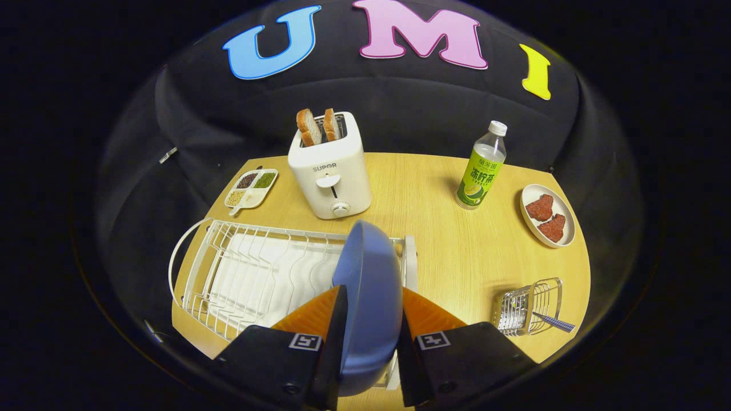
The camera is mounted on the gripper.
What's the spatial distance between the bench @ (457,245) and the point at (353,110)? Give it in cm. No need to be exact.
Answer:
45 cm
How far away does the bench @ (457,245) sit from the point where this was shot? Give it in cm. No need to be exact.
Answer:
I'd estimate 32 cm.
is the point at (281,129) closer than 21 cm to the camera
Answer:
nope
